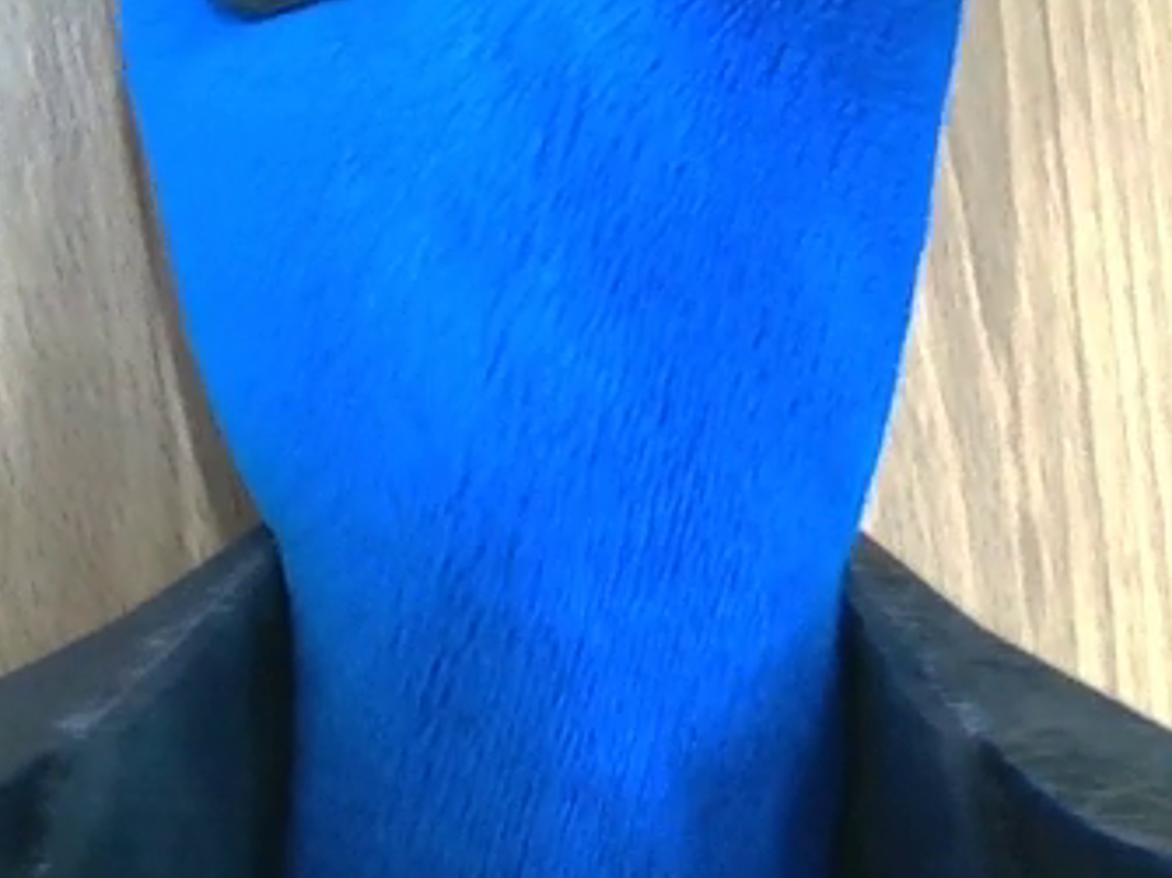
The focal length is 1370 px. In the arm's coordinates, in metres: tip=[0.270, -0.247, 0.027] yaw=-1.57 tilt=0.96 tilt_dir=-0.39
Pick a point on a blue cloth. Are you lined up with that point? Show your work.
Blue cloth: at (547, 229)
Spot straight below the gripper: (554, 546)
Gap right in the picture ≈ -0.016 m
Gap up in the picture ≈ 0.031 m
Picture right, in the arm's axes = (cos(yaw), sin(yaw)) = (cos(-1.57), sin(-1.57)) = (0.001, -1.000)
Picture up, in the arm's axes = (-sin(yaw), cos(yaw)) = (1.000, 0.001)
Move = gap right · picture right + gap up · picture up = -0.016 · (0.001, -1.000) + 0.031 · (1.000, 0.001) = (0.031, 0.016) m
Goal = tip + move = (0.270, -0.247) + (0.031, 0.016) = (0.301, -0.231) m
Length of the move = √(0.031² + 0.016²) = 0.035 m
Lined up (within 0.02 m)? 0.035 ≥ 0.02, so no
